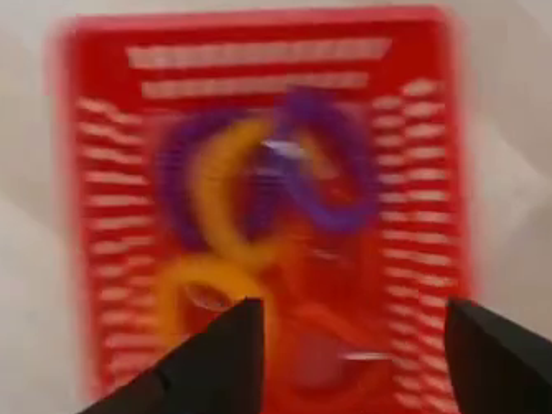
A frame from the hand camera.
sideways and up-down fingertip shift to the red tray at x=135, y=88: left: 7.4 cm / up: 3.6 cm
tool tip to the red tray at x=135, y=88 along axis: 10.2 cm
